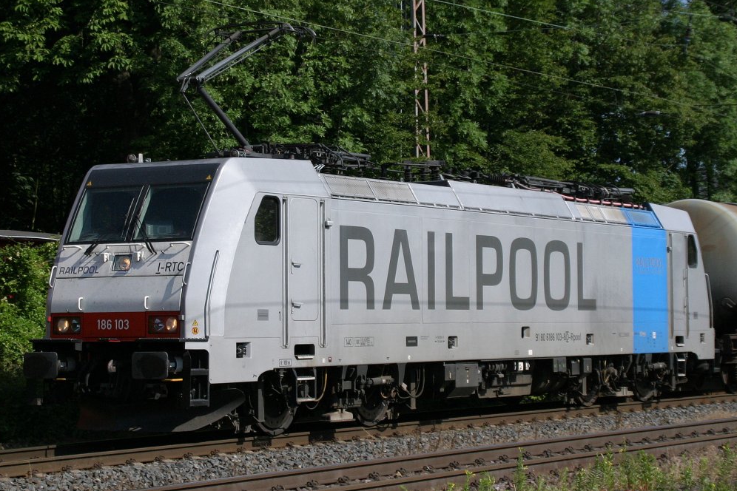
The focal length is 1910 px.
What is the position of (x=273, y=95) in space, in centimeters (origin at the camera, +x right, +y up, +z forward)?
(-190, 299, 3800)

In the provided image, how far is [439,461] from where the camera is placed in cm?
2131

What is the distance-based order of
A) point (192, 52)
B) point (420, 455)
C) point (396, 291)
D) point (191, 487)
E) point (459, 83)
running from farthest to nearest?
point (459, 83) > point (192, 52) > point (396, 291) > point (420, 455) > point (191, 487)

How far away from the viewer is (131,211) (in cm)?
2261

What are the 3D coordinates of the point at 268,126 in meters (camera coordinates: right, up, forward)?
(-2.01, 2.39, 38.19)

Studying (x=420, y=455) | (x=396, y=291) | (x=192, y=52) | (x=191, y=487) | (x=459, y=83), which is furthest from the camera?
(x=459, y=83)

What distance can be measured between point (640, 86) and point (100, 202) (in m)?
38.3

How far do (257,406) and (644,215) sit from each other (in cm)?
1370

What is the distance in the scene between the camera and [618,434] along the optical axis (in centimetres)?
2520

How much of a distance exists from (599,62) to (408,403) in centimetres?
3599

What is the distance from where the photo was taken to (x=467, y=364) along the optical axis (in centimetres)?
2758

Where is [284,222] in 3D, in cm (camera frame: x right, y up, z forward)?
(-100, 27, 2272)

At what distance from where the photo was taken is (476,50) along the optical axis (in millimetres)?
55179

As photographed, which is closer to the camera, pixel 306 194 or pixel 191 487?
pixel 191 487

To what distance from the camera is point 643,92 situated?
195 feet

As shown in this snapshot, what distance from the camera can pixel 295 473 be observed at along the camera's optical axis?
18752mm

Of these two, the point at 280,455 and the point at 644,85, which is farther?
the point at 644,85

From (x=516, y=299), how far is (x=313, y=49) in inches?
521

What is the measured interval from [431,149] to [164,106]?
9.42 m

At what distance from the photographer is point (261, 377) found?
22722mm

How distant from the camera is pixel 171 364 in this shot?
67.4ft

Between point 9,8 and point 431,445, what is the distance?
902 inches

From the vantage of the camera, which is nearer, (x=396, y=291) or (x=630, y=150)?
(x=396, y=291)
